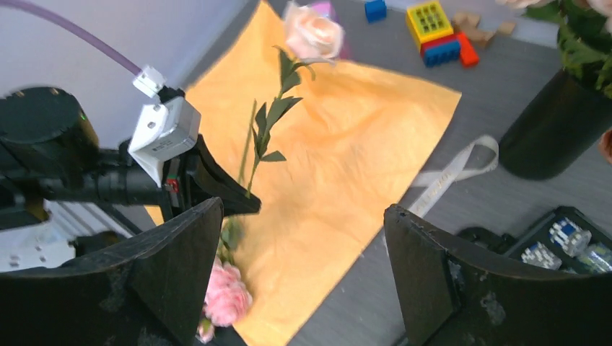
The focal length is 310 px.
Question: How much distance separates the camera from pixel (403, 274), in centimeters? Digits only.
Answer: 12.0

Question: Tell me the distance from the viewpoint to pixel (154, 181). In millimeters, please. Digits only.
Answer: 273

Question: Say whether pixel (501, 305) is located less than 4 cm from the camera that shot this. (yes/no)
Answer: no

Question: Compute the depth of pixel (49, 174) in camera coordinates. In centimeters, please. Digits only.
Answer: 27.0

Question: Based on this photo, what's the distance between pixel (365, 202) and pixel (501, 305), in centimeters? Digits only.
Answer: 47.1

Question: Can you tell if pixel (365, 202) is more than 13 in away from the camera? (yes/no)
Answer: yes

